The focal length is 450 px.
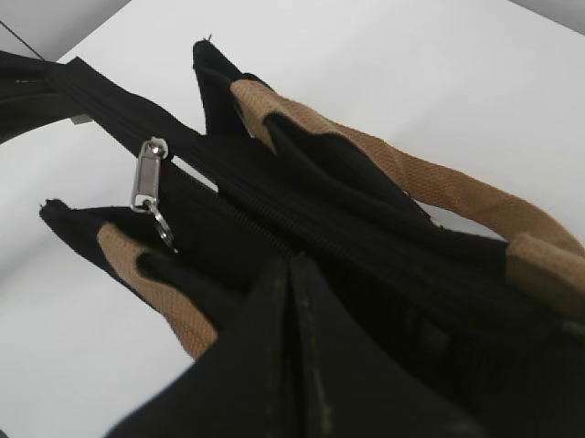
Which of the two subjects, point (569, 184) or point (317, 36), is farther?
point (317, 36)

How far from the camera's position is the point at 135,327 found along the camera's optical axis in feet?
1.151

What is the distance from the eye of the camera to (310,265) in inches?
4.42

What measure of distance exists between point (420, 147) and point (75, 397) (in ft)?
1.048

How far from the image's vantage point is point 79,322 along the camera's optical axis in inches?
14.77

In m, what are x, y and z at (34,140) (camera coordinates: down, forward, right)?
(-0.069, 0.506, -0.291)

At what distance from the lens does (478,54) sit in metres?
0.340

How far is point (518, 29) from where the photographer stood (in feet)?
1.100

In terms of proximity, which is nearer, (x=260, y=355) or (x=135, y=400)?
(x=260, y=355)

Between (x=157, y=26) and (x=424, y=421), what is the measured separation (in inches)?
21.15

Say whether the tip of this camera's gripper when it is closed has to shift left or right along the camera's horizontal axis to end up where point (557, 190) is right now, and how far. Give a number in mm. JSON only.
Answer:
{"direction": "right", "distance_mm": 161}

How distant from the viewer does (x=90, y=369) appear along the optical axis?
35.1 centimetres

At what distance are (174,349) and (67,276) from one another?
141mm

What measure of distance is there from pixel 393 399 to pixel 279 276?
0.047 metres

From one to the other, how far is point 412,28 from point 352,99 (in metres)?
0.081

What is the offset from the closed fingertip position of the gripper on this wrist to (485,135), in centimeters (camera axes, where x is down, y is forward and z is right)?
(-7.1, 18.8, 13.2)

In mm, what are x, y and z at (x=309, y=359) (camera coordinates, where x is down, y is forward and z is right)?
(26, 74, 2)

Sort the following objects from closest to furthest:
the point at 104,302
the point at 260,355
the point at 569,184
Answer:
the point at 260,355
the point at 569,184
the point at 104,302

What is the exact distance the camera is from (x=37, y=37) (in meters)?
0.565

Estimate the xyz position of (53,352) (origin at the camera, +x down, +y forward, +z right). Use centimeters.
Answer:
(12.4, 37.2, -19.8)

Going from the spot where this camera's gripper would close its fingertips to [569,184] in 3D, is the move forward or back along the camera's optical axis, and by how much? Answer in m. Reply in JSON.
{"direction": "forward", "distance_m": 0.152}

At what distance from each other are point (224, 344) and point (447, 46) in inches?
13.45

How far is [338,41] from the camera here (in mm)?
402

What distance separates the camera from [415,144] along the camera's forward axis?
1.080ft

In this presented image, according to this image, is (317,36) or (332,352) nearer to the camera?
(332,352)

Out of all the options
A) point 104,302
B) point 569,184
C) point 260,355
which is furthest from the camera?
point 104,302

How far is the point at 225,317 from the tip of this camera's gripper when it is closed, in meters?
0.032
